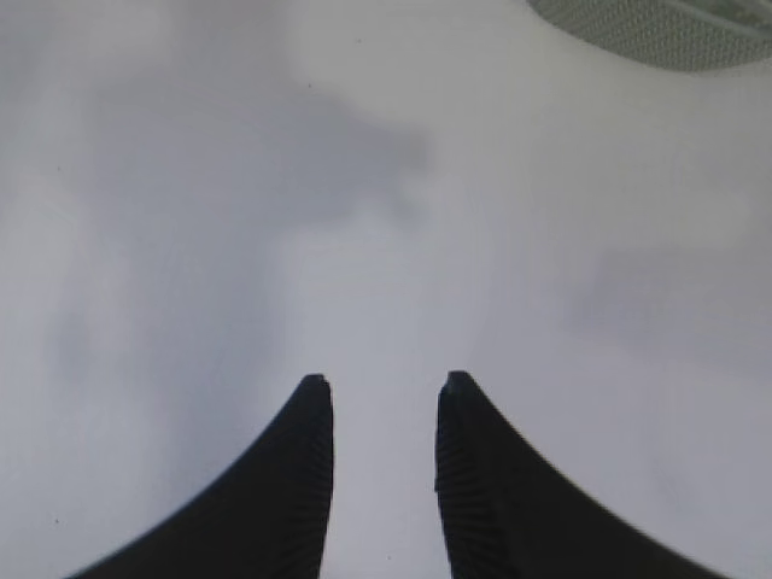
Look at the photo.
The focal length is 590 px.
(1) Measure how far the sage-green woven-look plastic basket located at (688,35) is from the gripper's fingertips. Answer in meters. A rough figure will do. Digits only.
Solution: 0.25
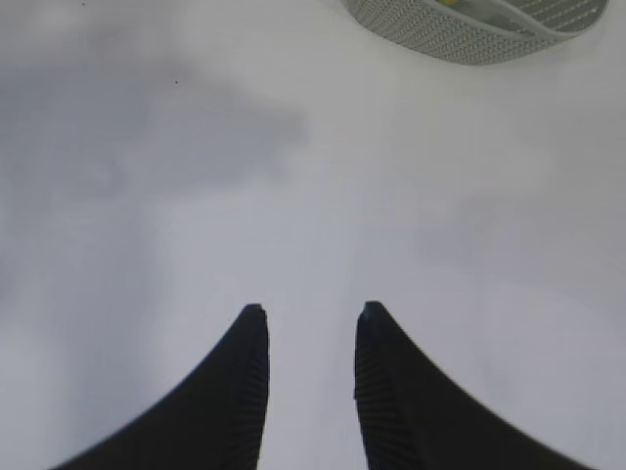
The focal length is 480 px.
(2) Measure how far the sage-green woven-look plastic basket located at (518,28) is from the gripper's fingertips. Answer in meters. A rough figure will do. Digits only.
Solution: 0.23
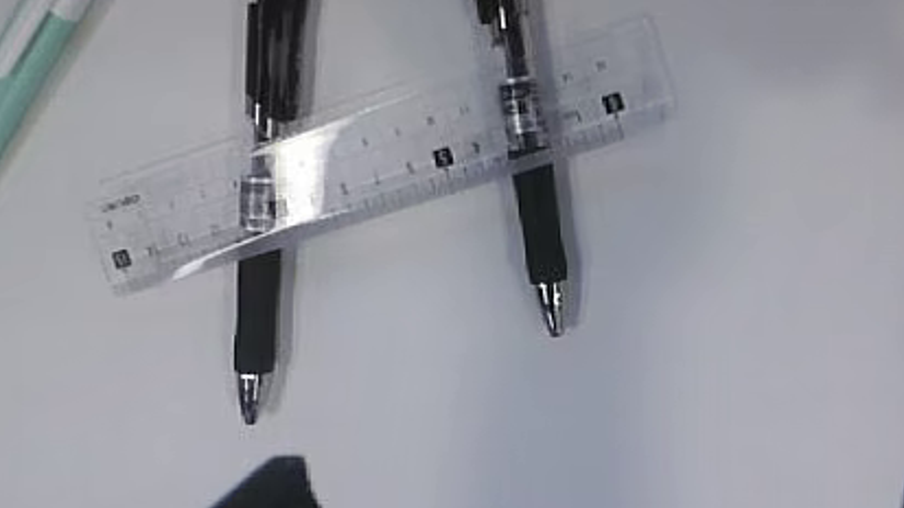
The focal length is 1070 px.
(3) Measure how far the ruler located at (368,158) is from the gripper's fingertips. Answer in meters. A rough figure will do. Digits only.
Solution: 0.20
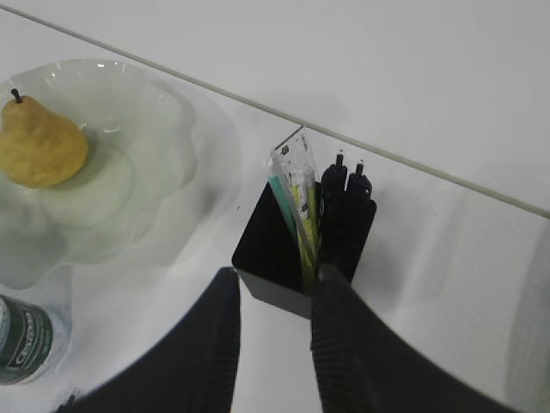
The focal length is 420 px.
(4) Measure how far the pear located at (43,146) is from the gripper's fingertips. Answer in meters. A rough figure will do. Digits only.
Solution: 0.33
